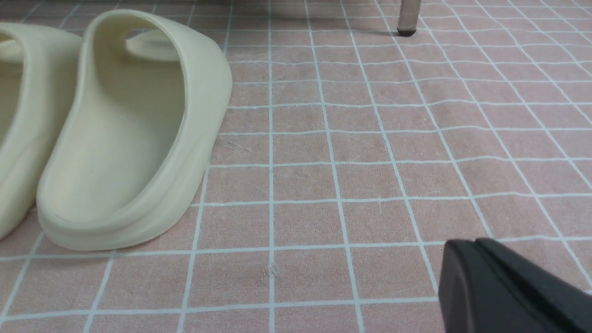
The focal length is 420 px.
> farther from camera: pixel (553, 126) or pixel (170, 165)? Reply in plain English.
Of pixel (553, 126) and pixel (170, 165), the one farther from the camera is pixel (553, 126).
> Tell me how far it is between the cream slides at (125, 138) and pixel (168, 164). Reply in plain English.
The distance separating the cream slides at (125, 138) and pixel (168, 164) is roughly 68 millimeters.
